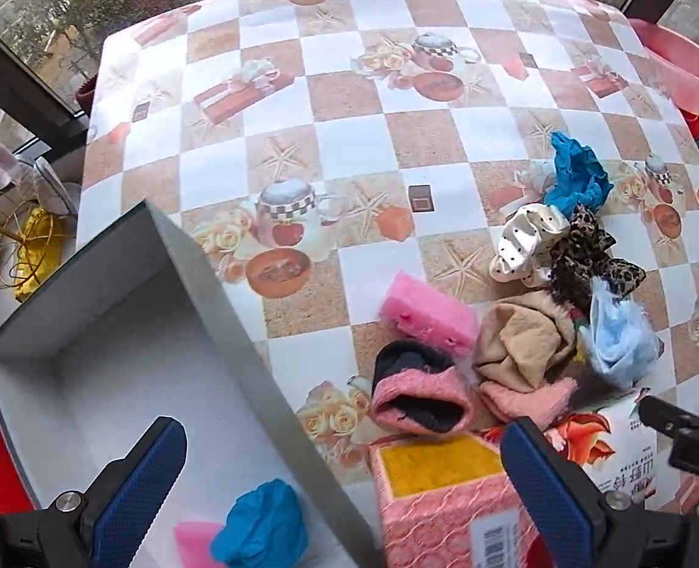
Give the depth of the spot at (x=26, y=272) relative to the camera. Answer in inches. Format: JSON
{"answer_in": 29.9}
Need depth of the spot at (x=576, y=137) from the camera. Answer in inches. Format: JSON
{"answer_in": 12.9}
Report the depth value at the spot at (x=514, y=481). Answer in inches. Format: JSON
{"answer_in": 3.6}
Estimate depth: the spot at (x=461, y=261). Answer in inches. Format: JSON
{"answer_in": 11.9}
